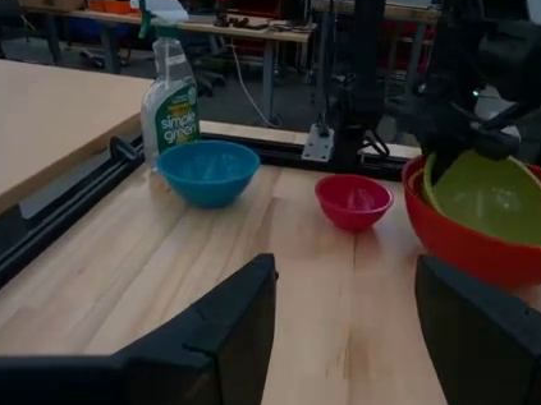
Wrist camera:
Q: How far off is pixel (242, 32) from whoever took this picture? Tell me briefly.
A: 254.4 centimeters.
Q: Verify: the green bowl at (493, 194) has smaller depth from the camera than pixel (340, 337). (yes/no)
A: No
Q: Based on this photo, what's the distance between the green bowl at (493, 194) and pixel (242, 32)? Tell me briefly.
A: It's about 229.2 centimeters.
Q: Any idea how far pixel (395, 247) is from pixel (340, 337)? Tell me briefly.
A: 19.5 centimeters
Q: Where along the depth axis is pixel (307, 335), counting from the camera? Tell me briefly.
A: Maybe 43.9 centimeters.
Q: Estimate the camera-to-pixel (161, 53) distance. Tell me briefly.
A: The camera is 66.5 centimeters from pixel (161, 53).
